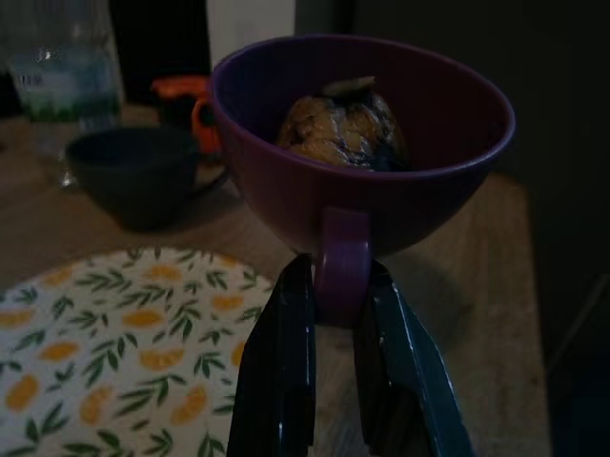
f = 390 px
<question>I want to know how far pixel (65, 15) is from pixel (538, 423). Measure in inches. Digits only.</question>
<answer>16.7</answer>
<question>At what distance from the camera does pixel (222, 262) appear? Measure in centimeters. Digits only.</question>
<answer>26.9</answer>
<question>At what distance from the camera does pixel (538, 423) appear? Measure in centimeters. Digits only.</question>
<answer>18.9</answer>
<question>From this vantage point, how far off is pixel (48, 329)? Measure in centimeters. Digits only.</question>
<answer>21.5</answer>
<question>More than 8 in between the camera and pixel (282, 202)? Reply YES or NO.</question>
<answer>NO</answer>
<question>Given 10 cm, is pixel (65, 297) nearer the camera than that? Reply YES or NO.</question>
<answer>NO</answer>
